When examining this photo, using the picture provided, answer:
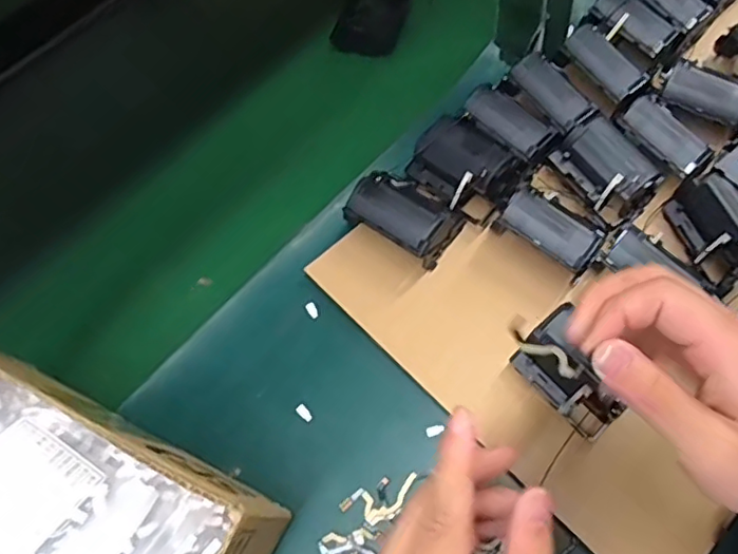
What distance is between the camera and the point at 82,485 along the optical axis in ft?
1.076

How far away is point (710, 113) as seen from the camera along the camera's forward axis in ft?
1.344

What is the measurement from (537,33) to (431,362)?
0.819 feet

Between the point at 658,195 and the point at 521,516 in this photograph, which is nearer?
the point at 521,516

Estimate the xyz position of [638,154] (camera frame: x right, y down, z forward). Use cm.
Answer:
(18.2, -8.3, 39.5)

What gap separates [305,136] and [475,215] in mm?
221

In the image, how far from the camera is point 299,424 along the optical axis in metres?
0.400

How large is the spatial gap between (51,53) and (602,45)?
23.70 inches

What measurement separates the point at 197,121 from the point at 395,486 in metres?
0.583

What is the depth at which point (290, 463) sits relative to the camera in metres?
0.392

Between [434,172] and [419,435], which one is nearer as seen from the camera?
[419,435]

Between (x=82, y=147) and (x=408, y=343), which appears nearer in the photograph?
(x=408, y=343)

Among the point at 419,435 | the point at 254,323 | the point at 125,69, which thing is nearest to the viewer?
the point at 419,435

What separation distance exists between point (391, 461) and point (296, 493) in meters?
0.059

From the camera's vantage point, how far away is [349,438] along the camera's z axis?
39.4 centimetres

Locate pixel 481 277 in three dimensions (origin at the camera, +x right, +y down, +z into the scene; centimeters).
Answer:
(7.8, 0.0, 41.3)

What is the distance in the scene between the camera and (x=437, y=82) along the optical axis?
1.622 ft

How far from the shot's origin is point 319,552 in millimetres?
368

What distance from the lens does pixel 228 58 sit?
2.587 feet

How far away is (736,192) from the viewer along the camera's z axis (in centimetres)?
37.1

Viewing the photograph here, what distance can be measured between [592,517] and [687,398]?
133 mm

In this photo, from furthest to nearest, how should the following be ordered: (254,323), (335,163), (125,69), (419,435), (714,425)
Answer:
(125,69)
(335,163)
(254,323)
(419,435)
(714,425)

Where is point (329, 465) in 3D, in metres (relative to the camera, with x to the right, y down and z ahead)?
(-0.021, 0.116, 0.390)
